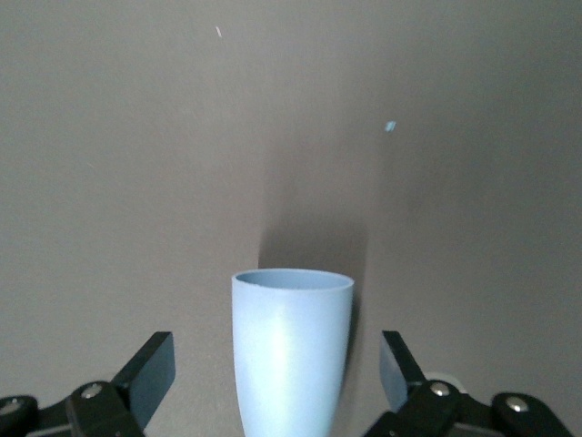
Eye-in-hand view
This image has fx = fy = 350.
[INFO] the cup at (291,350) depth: 0.200 m
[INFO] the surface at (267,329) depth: 0.202 m
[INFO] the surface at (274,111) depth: 0.284 m
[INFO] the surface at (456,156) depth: 0.278 m
